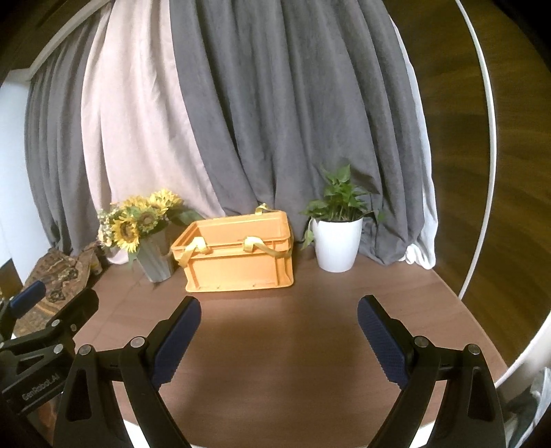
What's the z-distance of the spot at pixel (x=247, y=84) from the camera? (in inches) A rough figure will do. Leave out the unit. 19
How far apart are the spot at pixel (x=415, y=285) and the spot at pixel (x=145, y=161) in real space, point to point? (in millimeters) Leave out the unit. 885
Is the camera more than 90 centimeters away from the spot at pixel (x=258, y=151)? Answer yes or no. no
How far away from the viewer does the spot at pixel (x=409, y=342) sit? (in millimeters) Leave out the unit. 64
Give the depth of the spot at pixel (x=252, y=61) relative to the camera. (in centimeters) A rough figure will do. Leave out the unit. 45
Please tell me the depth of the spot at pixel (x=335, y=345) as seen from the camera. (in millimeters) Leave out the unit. 351
